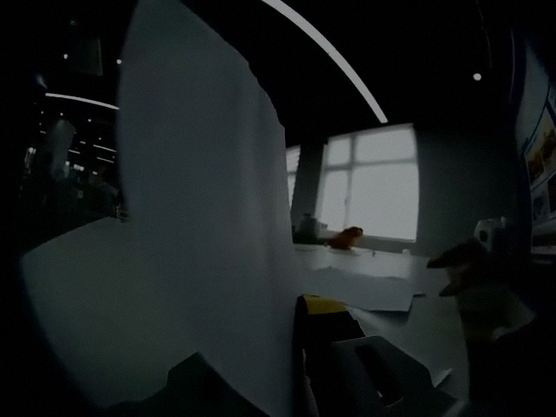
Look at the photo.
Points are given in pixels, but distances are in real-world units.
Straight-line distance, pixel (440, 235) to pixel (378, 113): 1.8 metres.
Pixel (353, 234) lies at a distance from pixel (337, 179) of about 1.5 metres.
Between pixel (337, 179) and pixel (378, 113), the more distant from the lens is pixel (337, 179).
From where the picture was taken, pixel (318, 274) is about 0.5 metres away.
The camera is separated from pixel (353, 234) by 1.7 metres.
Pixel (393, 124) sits 2.4 metres from the camera.
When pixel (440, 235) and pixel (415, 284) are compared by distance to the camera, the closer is pixel (415, 284).
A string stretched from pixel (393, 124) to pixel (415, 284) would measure 2.8 metres.
